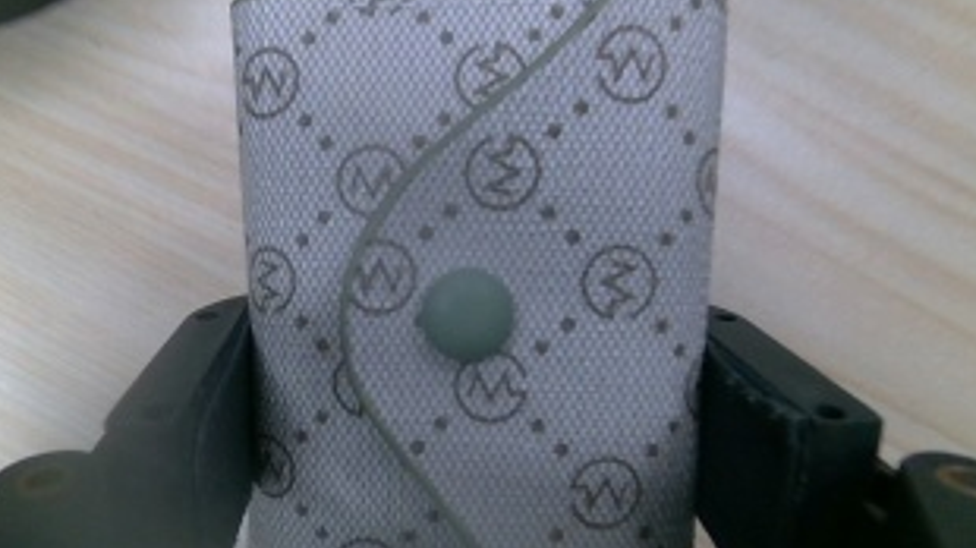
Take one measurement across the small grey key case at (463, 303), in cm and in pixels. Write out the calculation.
Real size ~ 5.3 cm
Edges: (253, 303), (706, 303)
Apparent size = 706 - 253 = 453 px
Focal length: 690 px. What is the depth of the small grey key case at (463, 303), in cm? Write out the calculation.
Distance = focal length * real size / apparent size = 690 * 5.3 / 453 = 8.1 cm
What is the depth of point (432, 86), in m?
0.08
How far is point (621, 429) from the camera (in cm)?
7.8
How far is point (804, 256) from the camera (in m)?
0.13
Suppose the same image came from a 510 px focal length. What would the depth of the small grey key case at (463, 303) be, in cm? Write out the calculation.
Distance = focal length * real size / apparent size = 510 * 5.3 / 453 = 6.0 cm
